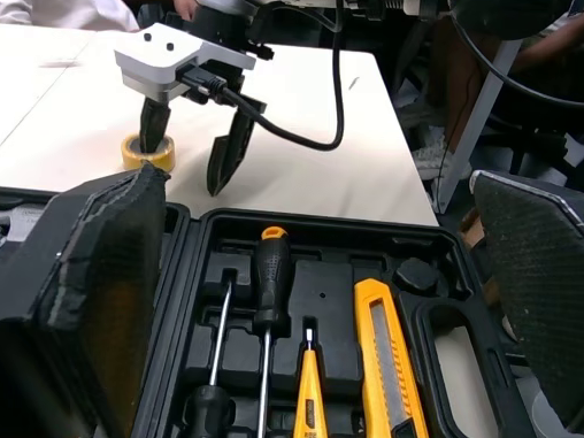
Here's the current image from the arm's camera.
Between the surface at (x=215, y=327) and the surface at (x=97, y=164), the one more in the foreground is the surface at (x=215, y=327).
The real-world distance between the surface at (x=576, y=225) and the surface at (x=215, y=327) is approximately 22 centimetres.
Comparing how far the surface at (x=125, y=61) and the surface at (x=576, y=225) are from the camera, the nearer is the surface at (x=576, y=225).
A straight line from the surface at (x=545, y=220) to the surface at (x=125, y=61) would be 28 centimetres long.
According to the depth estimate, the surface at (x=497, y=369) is 25 centimetres from the camera.
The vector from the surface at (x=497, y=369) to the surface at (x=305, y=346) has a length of 11 centimetres.
